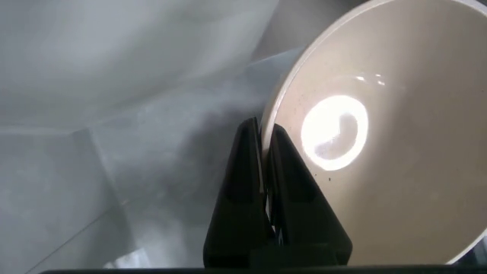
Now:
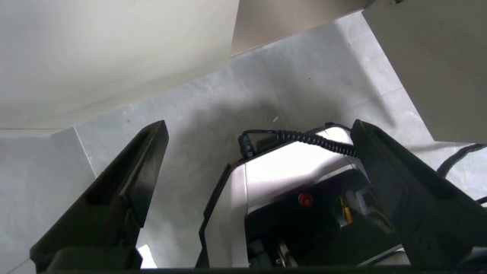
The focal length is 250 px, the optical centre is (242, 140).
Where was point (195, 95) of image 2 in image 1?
[208, 99]
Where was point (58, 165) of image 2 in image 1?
[78, 163]
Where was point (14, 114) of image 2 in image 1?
[55, 112]
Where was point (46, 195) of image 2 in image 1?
[69, 191]
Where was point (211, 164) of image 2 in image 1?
[221, 166]
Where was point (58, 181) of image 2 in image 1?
[78, 178]
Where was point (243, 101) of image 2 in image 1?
[254, 106]
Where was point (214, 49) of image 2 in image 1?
[239, 57]
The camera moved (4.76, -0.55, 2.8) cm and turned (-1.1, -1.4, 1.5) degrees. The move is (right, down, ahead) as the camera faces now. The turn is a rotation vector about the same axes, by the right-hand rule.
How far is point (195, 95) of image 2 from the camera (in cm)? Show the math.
In image 1: (208, 99)
Lens distortion: small
Corrected for the turn = (208, 99) rotated by (1.1, 1.4, -1.5) degrees = (213, 95)
Parallax in x = 213 - 195 = 18 px
Pixels from centre = 213 - 242 = -29 px
Depth = (focal length · move right - pixels from centre · move ahead) / parallax = (250 · 4.76 - (-29) · 2.8) / 18 = (1190 - (-81.2)) / 18 = 1271.2 / 18 = 70.6 cm
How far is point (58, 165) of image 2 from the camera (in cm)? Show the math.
In image 1: (78, 163)
Lens distortion: small
Corrected for the turn = (78, 163) rotated by (1.1, 1.4, -1.5) degrees = (87, 162)
Parallax in x = 87 - 58 = 29 px
Pixels from centre = 87 - 242 = -155 px
Depth = (focal length · move right - pixels from centre · move ahead) / parallax = (250 · 4.76 - (-155) · 2.8) / 29 = (1190 - (-434)) / 29 = 1624 / 29 = 56.0 cm
